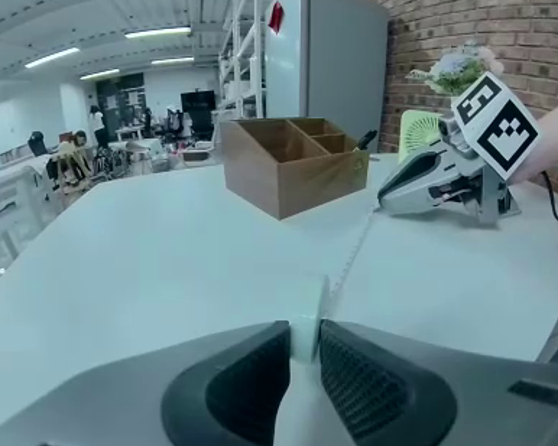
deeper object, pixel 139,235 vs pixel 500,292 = pixel 139,235
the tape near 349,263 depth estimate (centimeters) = 20.3
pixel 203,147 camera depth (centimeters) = 196.7
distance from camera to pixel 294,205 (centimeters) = 28.4
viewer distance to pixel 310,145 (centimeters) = 32.1
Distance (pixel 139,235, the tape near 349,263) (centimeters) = 25.6
